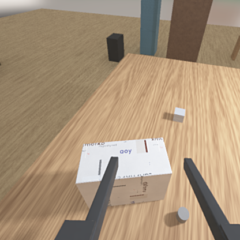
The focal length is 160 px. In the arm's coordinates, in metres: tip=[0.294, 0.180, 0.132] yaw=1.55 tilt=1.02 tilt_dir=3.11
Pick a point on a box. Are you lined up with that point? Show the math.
Box: pixel (134, 171)
Going straight down, the gripper lands at: (145, 204)
Gap right in the picture: about -0.019 m
Gap up in the picture: about 0.008 m
Picture right, in the arm's axes = (cos(yaw), sin(yaw)) = (cos(1.55), sin(1.55)) = (0.021, 1.000)
Picture up, in the arm's axes = (-sin(yaw), cos(yaw)) = (-1.000, 0.021)
Move = gap right * picture right + gap up * picture up = -0.019 * (0.021, 1.000) + 0.008 * (-1.000, 0.021) = (-0.008, -0.019) m
Goal = tip + move = (0.294, 0.180) + (-0.008, -0.019) = (0.286, 0.161) m
Length of the move = sqrt((-0.008)^2 + (-0.019)^2) = 0.021 m
Lined up (within 0.02 m)? 0.021 >= 0.02, so no
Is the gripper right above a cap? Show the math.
Cap: pixel (182, 214)
Going straight down, the gripper lands at: (145, 204)
Gap right in the picture: about 0.055 m
Gap up in the picture: about -0.018 m
Picture right, in the arm's axes = (cos(yaw), sin(yaw)) = (cos(1.55), sin(1.55)) = (0.021, 1.000)
Picture up, in the arm's axes = (-sin(yaw), cos(yaw)) = (-1.000, 0.021)
Move = gap right * picture right + gap up * picture up = 0.055 * (0.021, 1.000) + (-0.018) * (-1.000, 0.021) = (0.019, 0.055) m
Goal = tip + move = (0.294, 0.180) + (0.019, 0.055) = (0.313, 0.235) m
Length of the move = sqrt(0.019^2 + 0.055^2) = 0.058 m
Lined up (within 0.02 m)? 0.058 >= 0.02, so no
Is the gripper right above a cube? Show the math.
Cube: pixel (179, 115)
Going straight down, the gripper lands at: (145, 204)
Gap right in the picture: about 0.083 m
Gap up in the picture: about 0.189 m
Picture right, in the arm's axes = (cos(yaw), sin(yaw)) = (cos(1.55), sin(1.55)) = (0.021, 1.000)
Picture up, in the arm's axes = (-sin(yaw), cos(yaw)) = (-1.000, 0.021)
Move = gap right * picture right + gap up * picture up = 0.083 * (0.021, 1.000) + 0.189 * (-1.000, 0.021) = (-0.187, 0.087) m
Goal = tip + move = (0.294, 0.180) + (-0.187, 0.087) = (0.107, 0.267) m
Length of the move = sqrt((-0.187)^2 + 0.087^2) = 0.206 m
Lined up (within 0.02 m)? 0.206 >= 0.02, so no
